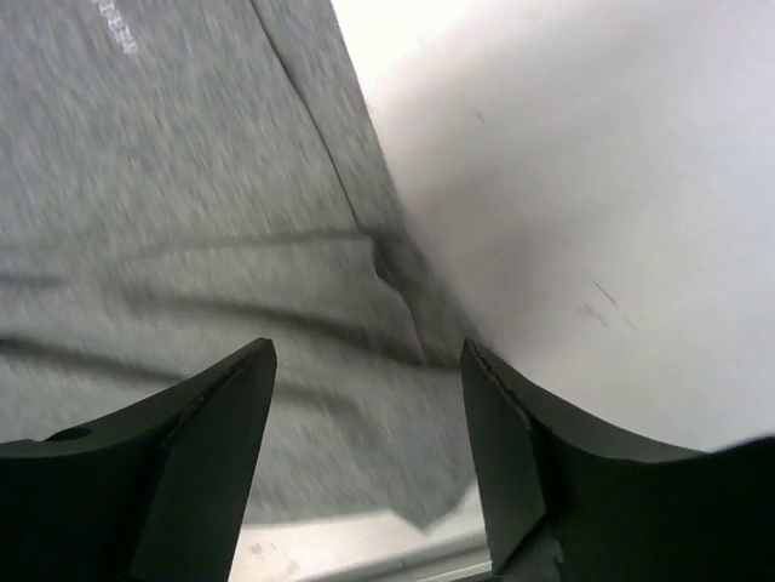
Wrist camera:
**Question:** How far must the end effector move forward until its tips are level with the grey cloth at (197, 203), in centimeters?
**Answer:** 7 cm

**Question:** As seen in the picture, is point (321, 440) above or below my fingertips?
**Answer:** Below

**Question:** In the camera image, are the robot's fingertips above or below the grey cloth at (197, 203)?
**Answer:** Below

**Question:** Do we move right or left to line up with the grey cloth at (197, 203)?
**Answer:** Left

